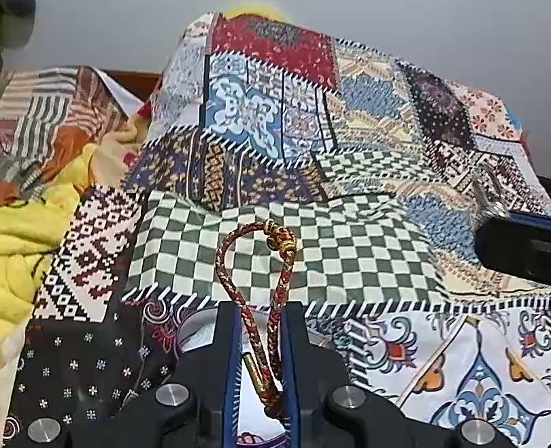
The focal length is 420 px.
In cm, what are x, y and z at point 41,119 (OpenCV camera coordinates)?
(-51.6, -22.8, 80.2)

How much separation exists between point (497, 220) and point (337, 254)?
219 mm

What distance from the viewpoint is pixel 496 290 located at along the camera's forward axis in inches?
13.68

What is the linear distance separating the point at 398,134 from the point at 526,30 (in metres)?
1.232

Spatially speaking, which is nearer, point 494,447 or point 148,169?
point 494,447

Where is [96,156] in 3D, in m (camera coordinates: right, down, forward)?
(-0.244, -0.091, 0.529)

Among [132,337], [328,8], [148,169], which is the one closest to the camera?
[132,337]

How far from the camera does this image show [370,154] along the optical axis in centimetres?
60.5

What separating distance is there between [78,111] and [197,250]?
27.23 inches

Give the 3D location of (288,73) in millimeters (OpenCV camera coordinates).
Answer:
(22, -254, 680)

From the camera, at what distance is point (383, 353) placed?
296 mm

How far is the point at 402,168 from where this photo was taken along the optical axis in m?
0.568

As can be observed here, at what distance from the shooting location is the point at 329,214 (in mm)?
396

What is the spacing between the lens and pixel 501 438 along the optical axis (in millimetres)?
63

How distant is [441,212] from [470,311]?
0.165m

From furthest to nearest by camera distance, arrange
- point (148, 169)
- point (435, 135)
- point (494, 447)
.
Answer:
point (435, 135) → point (148, 169) → point (494, 447)

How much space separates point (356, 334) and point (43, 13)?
161.8 cm

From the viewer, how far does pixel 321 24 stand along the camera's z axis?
1387mm

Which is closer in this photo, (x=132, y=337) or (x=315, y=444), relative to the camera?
(x=315, y=444)

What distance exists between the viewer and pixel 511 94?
154.6 centimetres

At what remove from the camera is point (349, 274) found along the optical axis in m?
0.330

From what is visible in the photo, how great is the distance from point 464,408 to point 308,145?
443mm

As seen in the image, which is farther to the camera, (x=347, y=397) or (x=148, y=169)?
(x=148, y=169)
